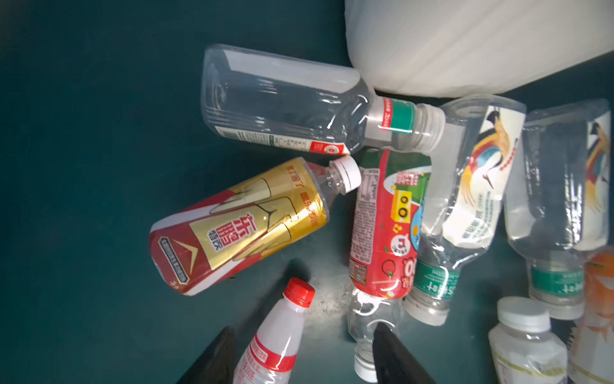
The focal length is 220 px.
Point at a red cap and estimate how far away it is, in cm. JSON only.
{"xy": [299, 292], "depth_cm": 21.5}
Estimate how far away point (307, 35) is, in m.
0.22
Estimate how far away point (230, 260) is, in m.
0.17
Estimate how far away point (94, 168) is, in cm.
21.8
